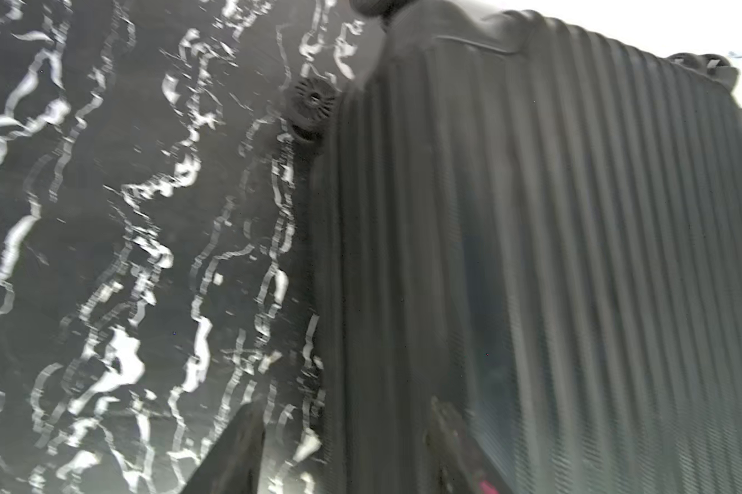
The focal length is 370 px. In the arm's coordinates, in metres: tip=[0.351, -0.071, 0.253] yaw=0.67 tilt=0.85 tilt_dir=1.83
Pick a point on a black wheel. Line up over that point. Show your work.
Black wheel: at (310, 96)
Where the gripper would land: (228, 360)
Error right in the picture ≈ 0.060 m
Error up in the picture ≈ 0.242 m
Picture right, in the arm's axes = (cos(yaw), sin(yaw)) = (cos(0.67), sin(0.67)) = (0.784, 0.621)
Picture up, in the arm's axes = (-sin(yaw), cos(yaw)) = (-0.621, 0.784)
Move = error right × picture right + error up × picture up = 0.060 × (0.784, 0.621) + 0.242 × (-0.621, 0.784) = (-0.103, 0.227) m
Target = tip + move = (0.351, -0.071) + (-0.103, 0.227) = (0.248, 0.156) m
Distance to move = √((-0.103)² + 0.227²) = 0.249 m
Lined up to begin with (within 0.02 m)? 0.249 ≥ 0.02, so no
